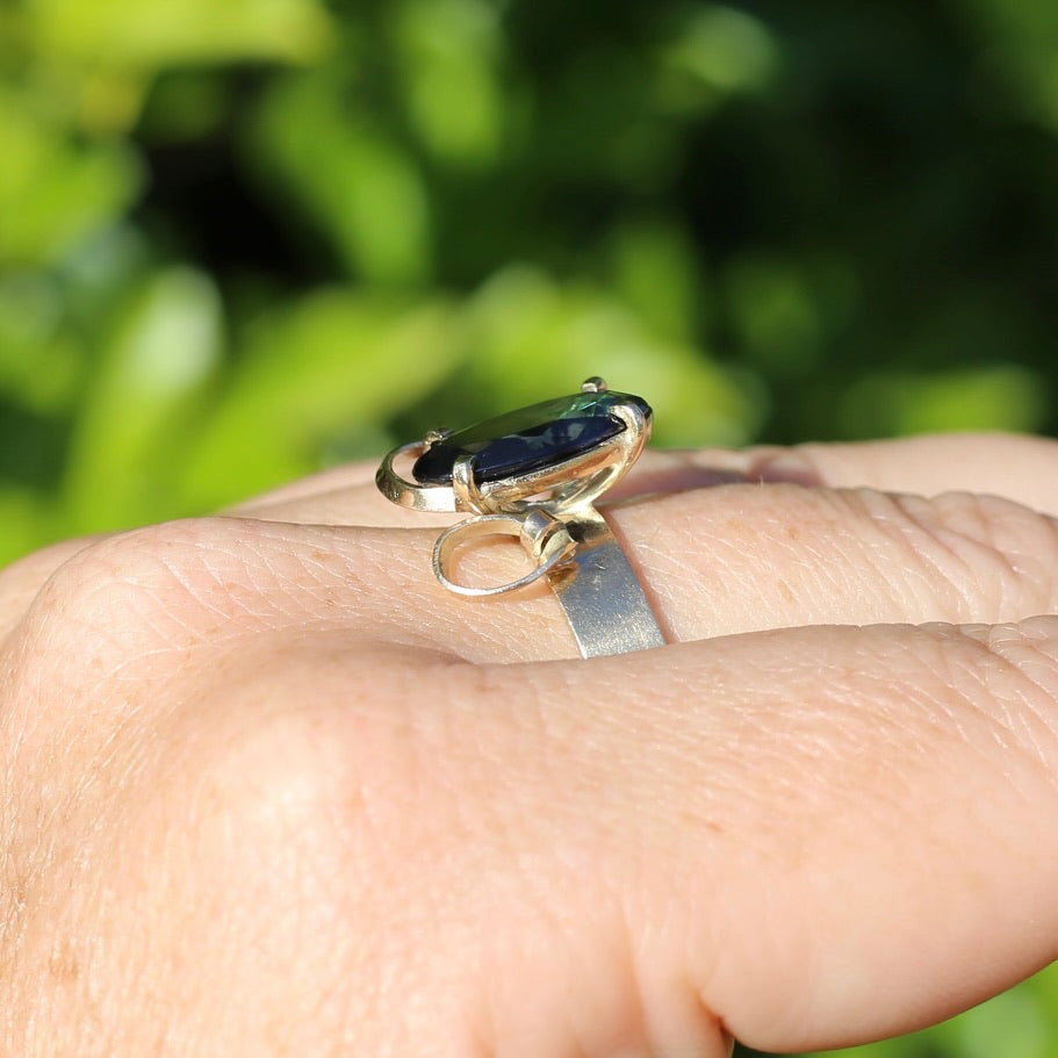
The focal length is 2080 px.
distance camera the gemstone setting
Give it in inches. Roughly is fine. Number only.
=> 5
